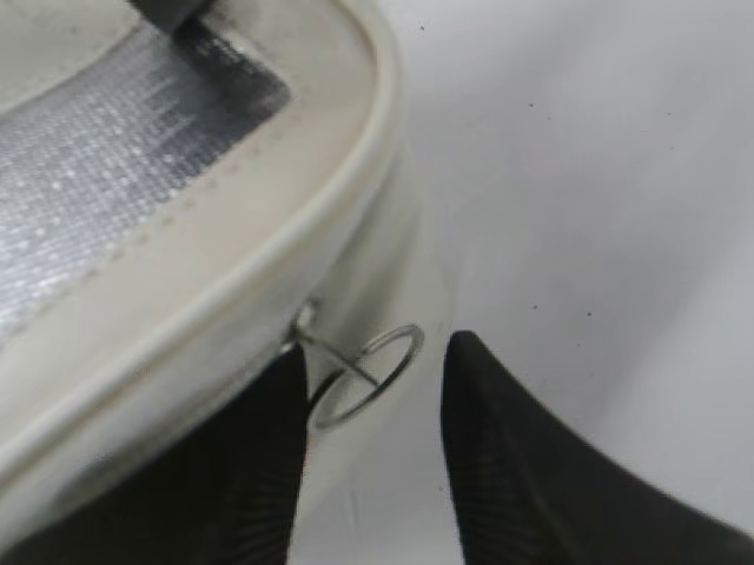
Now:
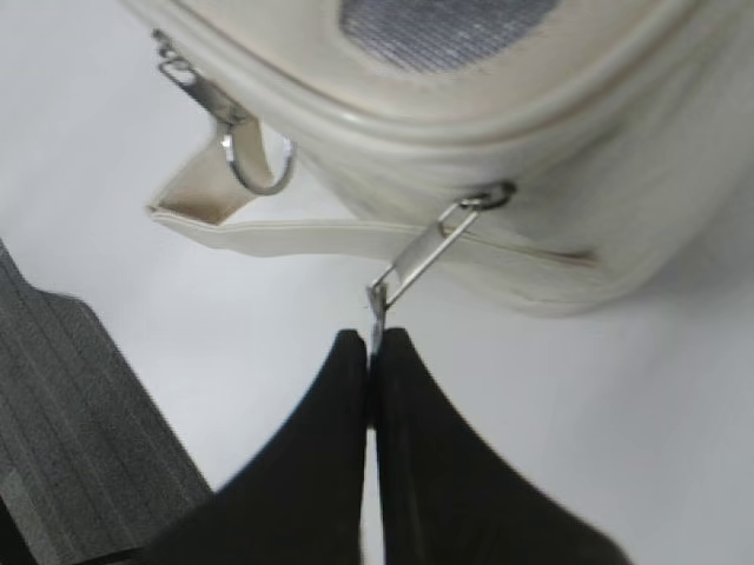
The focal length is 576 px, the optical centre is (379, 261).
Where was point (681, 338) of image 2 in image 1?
out of view
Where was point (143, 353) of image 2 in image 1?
out of view
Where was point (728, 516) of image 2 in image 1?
out of view
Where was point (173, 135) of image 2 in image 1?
out of view
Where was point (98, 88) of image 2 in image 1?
out of view
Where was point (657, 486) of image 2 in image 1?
out of view
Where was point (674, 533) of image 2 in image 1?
out of view
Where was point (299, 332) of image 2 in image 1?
out of view
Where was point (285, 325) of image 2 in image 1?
out of view
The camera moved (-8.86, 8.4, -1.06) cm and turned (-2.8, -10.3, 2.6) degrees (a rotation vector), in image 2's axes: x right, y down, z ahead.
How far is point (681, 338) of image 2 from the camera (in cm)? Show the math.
In image 1: out of view, so can't triangulate
Depth ≈ 19.3 cm
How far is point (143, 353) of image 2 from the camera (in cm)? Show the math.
In image 1: out of view, so can't triangulate
Depth ≈ 28.6 cm
